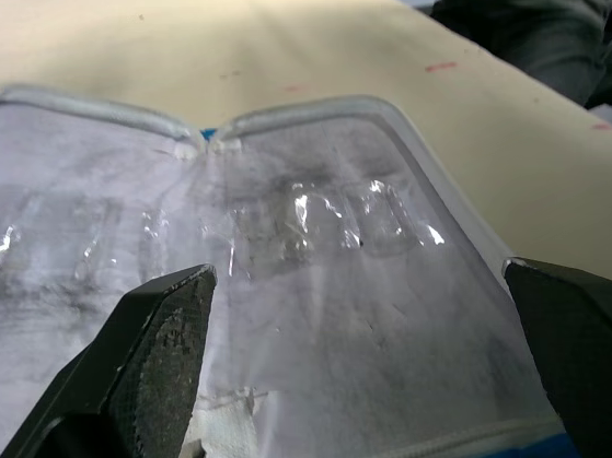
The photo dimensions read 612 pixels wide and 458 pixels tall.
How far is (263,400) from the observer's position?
0.092m

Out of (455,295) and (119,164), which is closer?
(455,295)

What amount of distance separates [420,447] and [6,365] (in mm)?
89

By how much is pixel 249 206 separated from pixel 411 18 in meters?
0.250

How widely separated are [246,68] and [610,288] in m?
0.218

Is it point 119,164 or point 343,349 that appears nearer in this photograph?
point 343,349

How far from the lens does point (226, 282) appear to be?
0.117m

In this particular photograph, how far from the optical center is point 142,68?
25.1cm

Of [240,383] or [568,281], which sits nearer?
[568,281]

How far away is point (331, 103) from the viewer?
0.588 feet

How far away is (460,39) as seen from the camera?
10.38 inches

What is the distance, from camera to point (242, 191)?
0.143 meters

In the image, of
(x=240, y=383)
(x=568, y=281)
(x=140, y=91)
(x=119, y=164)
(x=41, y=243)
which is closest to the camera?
(x=568, y=281)

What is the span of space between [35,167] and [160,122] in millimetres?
47

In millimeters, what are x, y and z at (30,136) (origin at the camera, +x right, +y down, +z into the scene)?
(-98, -33, 157)

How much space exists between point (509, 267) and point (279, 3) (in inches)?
12.87

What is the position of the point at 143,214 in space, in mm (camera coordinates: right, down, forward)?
(-49, -4, 134)

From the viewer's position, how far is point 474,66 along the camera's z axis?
0.752 feet

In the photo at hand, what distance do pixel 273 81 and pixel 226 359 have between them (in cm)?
16.4

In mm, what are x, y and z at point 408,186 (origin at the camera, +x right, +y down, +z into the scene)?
(33, -13, 137)

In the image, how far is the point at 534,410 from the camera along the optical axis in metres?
0.082

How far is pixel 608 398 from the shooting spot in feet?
0.207

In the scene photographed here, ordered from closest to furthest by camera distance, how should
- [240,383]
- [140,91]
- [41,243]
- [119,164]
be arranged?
[240,383] < [41,243] < [119,164] < [140,91]
